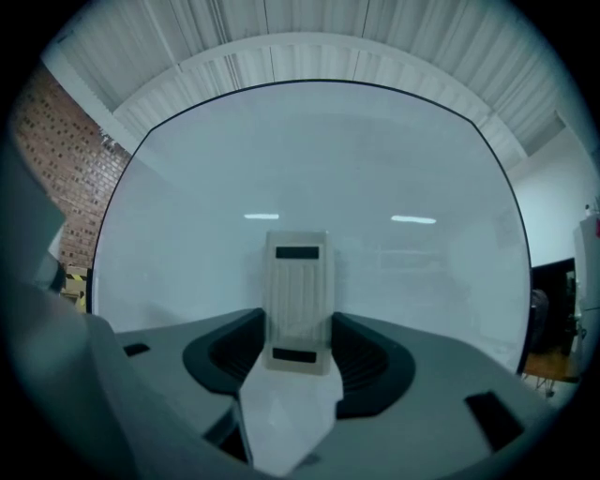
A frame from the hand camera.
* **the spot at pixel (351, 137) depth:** 18.8 cm
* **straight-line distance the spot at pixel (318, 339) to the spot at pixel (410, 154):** 27.6 cm
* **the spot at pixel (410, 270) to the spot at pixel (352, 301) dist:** 7.3 cm
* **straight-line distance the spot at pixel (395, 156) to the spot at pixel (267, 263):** 23.2 cm
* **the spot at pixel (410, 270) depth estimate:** 13.0 cm
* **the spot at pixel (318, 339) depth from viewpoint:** 8.5 cm
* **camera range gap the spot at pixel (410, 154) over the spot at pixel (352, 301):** 4.0 cm
